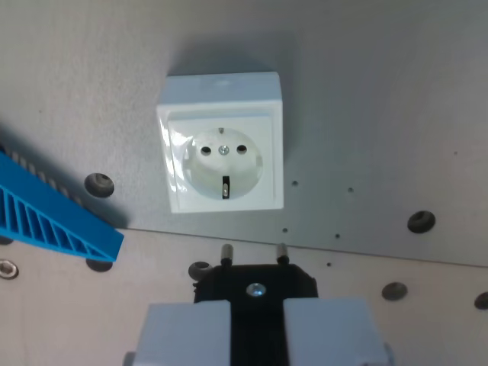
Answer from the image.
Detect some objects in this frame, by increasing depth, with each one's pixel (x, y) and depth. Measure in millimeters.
- white power socket: [222, 139]; 239 mm
- blue plastic part: [32, 212]; 272 mm
- metal screw: [102, 179]; 294 mm

